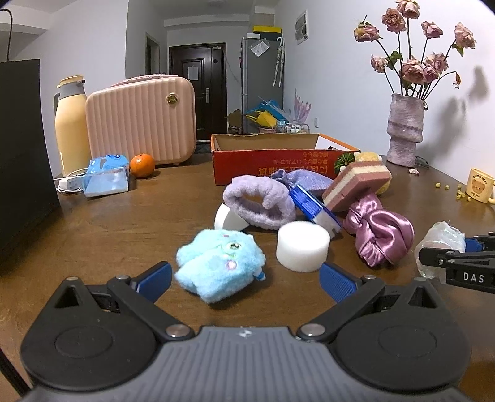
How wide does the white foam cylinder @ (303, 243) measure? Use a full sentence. The width of the white foam cylinder @ (303, 243) is 56 millimeters.
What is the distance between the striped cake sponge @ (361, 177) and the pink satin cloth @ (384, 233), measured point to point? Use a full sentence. The 3D distance between the striped cake sponge @ (361, 177) and the pink satin cloth @ (384, 233) comes to 81 millimeters.
